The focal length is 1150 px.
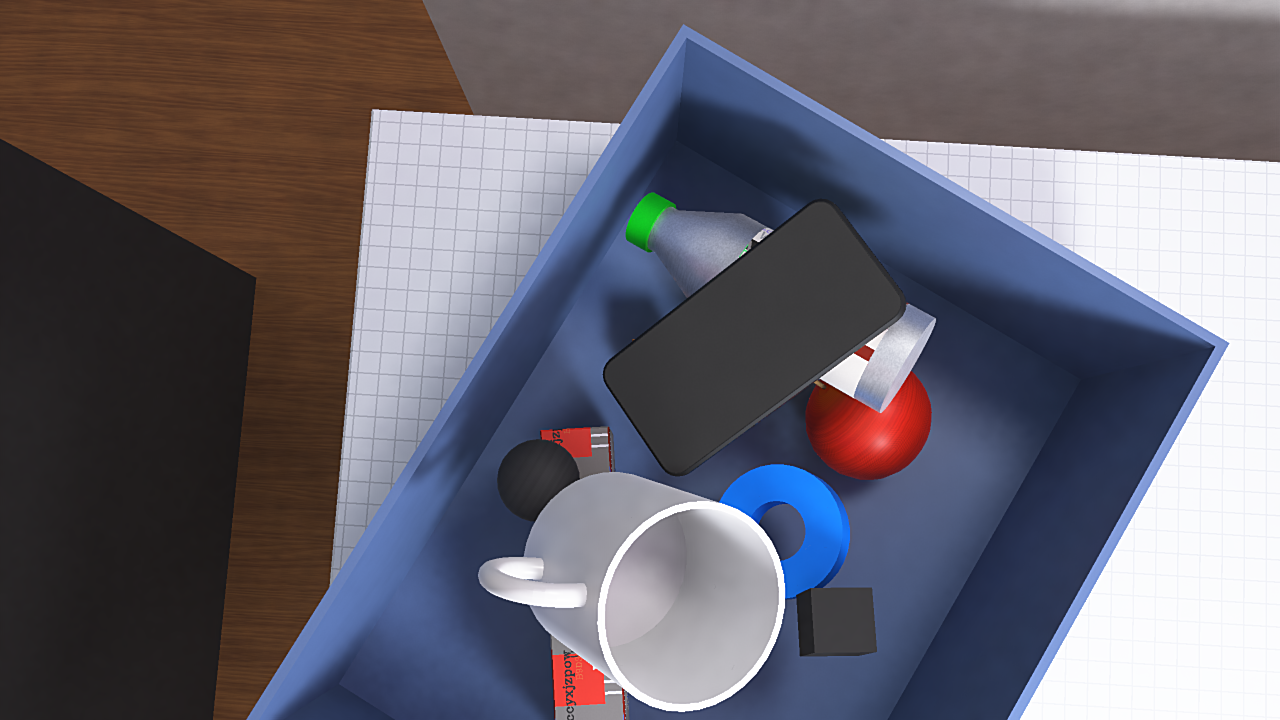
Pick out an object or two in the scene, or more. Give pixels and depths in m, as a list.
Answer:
- phone (753, 337): 0.572 m

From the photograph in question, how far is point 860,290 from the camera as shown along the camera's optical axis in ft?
1.82

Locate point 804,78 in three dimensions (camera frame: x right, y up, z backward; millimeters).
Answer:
(147, 251, -1027)

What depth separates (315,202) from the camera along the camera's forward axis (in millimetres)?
1497

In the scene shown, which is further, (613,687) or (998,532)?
(998,532)

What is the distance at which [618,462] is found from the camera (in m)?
0.70

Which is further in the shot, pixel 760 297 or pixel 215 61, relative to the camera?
pixel 215 61

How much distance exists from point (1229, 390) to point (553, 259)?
0.44m

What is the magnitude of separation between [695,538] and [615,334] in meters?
0.17

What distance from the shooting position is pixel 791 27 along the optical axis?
91.7cm

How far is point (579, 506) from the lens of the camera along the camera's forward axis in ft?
1.76

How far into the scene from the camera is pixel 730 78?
0.58 meters

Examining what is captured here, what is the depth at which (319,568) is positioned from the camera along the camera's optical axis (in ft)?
4.74

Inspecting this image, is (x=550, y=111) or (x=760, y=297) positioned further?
(x=550, y=111)

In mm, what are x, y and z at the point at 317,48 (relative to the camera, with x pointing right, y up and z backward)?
(-425, 410, -1519)

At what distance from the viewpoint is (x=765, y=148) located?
0.64 metres

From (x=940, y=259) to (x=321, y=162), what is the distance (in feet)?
3.46

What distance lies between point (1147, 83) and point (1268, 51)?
10.1cm
